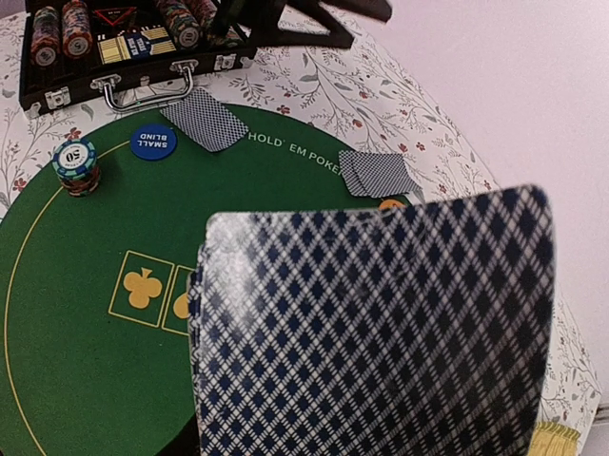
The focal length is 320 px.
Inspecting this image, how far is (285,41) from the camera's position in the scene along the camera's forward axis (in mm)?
198

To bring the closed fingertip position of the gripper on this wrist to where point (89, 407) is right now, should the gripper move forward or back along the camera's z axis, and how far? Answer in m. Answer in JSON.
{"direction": "forward", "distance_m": 0.083}

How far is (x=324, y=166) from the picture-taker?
36.0 cm

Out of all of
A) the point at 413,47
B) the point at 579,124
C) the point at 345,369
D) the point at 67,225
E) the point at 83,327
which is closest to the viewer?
the point at 345,369

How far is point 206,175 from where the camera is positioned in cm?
30.1

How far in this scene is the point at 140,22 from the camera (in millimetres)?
351

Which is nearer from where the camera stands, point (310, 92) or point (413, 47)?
point (310, 92)

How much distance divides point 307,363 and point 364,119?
426mm

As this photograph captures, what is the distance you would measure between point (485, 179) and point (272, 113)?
371mm

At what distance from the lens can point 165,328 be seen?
0.227 metres

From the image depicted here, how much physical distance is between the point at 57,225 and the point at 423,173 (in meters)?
0.437

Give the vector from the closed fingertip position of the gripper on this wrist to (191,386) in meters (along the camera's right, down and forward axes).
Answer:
(-0.088, 0.069, 0.121)

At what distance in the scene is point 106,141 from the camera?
276 mm

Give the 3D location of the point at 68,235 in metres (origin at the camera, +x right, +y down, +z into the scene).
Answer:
(-0.204, 0.008, 0.225)

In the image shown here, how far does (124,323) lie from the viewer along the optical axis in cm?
21.6

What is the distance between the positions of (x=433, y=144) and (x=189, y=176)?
0.366 m

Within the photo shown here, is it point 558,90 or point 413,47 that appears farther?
point 413,47

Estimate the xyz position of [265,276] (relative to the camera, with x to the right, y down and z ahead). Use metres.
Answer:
(-0.007, 0.009, 0.056)

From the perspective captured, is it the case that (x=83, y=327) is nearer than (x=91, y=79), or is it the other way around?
(x=83, y=327)

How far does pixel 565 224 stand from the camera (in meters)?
0.418

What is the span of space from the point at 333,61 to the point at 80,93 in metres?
0.378

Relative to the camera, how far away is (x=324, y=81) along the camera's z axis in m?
0.445

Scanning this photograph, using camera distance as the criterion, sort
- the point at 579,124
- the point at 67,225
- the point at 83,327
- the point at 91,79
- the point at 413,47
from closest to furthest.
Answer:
the point at 83,327, the point at 67,225, the point at 91,79, the point at 579,124, the point at 413,47

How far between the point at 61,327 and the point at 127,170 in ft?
0.508

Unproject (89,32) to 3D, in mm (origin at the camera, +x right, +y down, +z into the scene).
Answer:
(-268, -240, 289)

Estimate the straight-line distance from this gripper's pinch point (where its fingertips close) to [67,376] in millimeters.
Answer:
210

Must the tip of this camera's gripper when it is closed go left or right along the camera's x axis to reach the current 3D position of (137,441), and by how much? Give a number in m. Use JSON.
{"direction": "left", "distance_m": 0.126}
